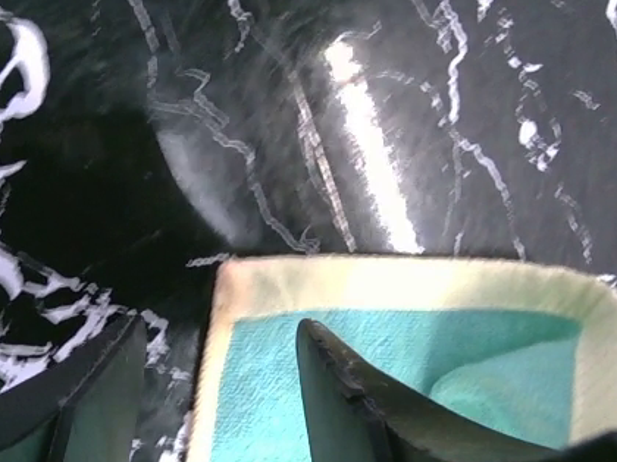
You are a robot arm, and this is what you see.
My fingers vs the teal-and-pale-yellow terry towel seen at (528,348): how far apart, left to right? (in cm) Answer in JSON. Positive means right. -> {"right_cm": 10.4}
